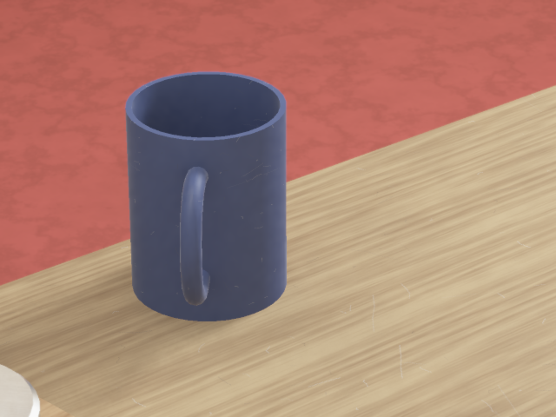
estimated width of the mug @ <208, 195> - 7.5 centimeters.
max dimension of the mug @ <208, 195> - 12.2 centimeters.
